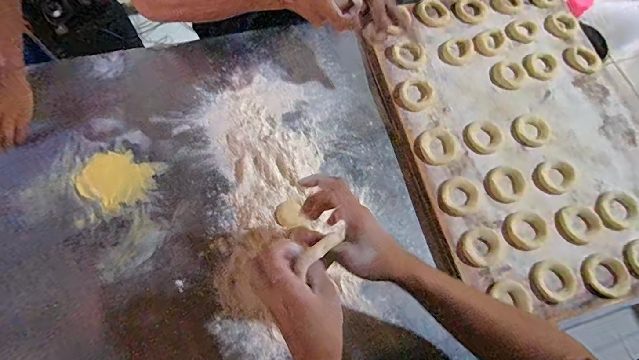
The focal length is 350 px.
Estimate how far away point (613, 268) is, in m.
0.51
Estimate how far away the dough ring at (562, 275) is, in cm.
51.2
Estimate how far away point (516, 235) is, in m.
0.53
